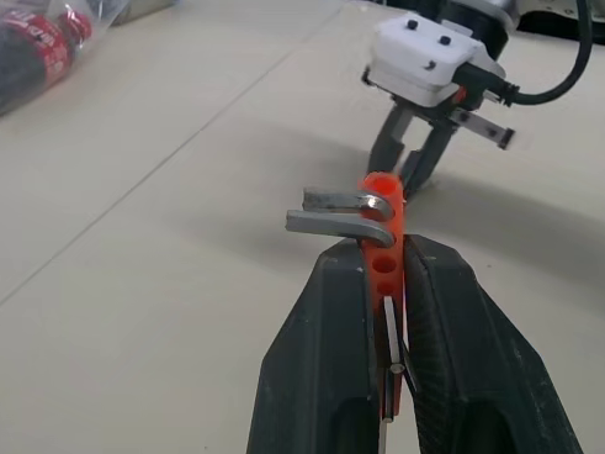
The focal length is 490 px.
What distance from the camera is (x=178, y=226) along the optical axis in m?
0.311

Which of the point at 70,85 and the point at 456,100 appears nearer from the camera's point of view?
the point at 456,100

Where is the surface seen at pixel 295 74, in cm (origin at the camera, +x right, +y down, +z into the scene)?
(-0.7, -15.3, 48.9)

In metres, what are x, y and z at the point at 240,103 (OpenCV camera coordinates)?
(-0.055, -0.111, 0.439)

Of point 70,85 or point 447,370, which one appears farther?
point 70,85

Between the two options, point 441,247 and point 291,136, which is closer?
point 441,247

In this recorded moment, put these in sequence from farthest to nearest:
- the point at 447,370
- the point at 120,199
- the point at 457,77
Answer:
1. the point at 120,199
2. the point at 457,77
3. the point at 447,370

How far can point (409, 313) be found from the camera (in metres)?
0.080

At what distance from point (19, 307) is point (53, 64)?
0.258 m

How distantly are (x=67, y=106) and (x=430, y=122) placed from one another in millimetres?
305

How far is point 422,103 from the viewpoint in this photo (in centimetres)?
25.9

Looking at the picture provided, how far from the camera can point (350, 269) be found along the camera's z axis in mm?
77

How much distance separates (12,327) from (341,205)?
22.6 cm

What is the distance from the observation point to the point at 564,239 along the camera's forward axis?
314mm

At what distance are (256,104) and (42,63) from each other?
0.181 m

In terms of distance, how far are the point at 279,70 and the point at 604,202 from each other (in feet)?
1.055

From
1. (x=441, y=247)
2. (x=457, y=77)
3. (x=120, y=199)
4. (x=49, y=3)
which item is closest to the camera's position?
(x=441, y=247)

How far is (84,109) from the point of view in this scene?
0.418m

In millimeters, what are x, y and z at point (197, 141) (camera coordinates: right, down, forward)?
(-81, -67, 387)

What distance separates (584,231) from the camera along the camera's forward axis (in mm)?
322

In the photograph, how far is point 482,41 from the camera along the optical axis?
27.3 cm

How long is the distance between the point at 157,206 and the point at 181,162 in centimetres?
5.3

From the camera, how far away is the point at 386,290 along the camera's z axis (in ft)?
0.295
